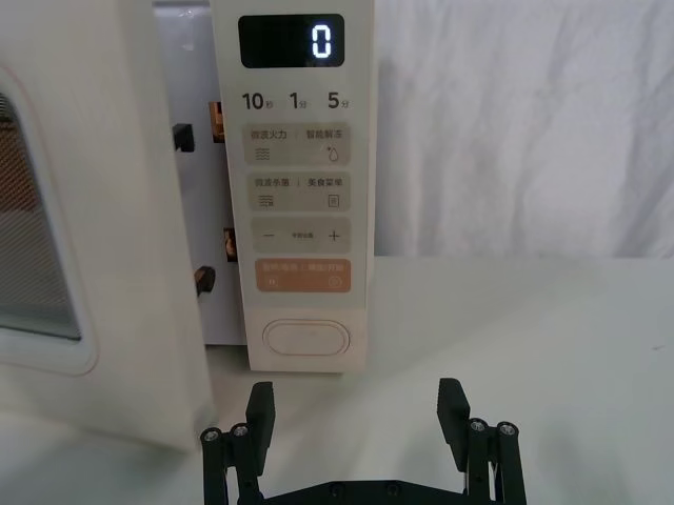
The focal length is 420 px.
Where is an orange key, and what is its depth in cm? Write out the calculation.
Pixel: (302, 276)
Endpoints: (256, 275), (351, 275)
Size in pixels = 351 - 256 = 95 px
Physical size ≈ 5.9 cm
Distance = focal length × physical size / size in pixels = 420 × 5.9 / 95 = 26.1 cm
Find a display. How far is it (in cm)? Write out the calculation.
Pixel: (290, 42)
Endpoints: (239, 41), (343, 41)
Size in pixels = 343 - 239 = 104 px
Physical size ≈ 5.2 cm
Distance = focal length × physical size / size in pixels = 420 × 5.2 / 104 = 21.0 cm
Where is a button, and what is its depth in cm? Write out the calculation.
Pixel: (304, 340)
Endpoints: (262, 338), (350, 338)
Size in pixels = 350 - 262 = 88 px
Physical size ≈ 5.8 cm
Distance = focal length × physical size / size in pixels = 420 × 5.8 / 88 = 27.7 cm
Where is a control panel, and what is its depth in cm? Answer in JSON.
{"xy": [294, 158], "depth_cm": 22.9}
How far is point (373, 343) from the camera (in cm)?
33.9
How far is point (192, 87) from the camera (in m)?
0.218
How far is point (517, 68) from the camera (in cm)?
49.3
